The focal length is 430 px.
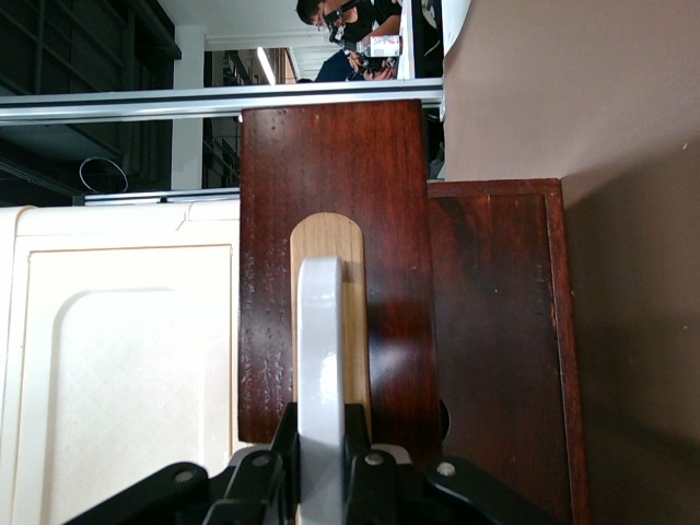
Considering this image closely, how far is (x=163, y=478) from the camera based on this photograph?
0.347ft

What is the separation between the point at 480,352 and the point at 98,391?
0.280 meters

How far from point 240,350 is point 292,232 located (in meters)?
0.051

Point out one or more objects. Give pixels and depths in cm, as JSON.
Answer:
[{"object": "cabinet", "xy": [121, 350], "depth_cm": 31.5}, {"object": "white handle", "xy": [319, 362], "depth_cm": 12.8}]

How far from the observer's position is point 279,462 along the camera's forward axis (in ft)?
0.374

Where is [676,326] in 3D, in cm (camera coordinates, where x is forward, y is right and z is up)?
(19.3, 14.8, -2.7)

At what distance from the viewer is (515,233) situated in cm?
30.3

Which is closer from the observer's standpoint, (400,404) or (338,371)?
(338,371)

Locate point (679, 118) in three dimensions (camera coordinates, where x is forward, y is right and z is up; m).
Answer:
(0.187, 0.145, 0.067)

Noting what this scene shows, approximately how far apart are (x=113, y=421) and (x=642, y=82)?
1.296 feet

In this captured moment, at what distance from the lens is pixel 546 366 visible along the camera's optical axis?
293mm

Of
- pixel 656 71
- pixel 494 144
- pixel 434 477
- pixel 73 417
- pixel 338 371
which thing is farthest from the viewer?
pixel 494 144

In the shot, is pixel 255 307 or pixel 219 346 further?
pixel 219 346

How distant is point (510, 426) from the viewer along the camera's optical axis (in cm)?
29.0

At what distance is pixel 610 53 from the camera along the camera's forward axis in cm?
23.8

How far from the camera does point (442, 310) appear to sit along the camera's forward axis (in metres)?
0.300

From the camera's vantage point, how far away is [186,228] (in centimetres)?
32.0

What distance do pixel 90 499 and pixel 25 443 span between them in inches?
2.47
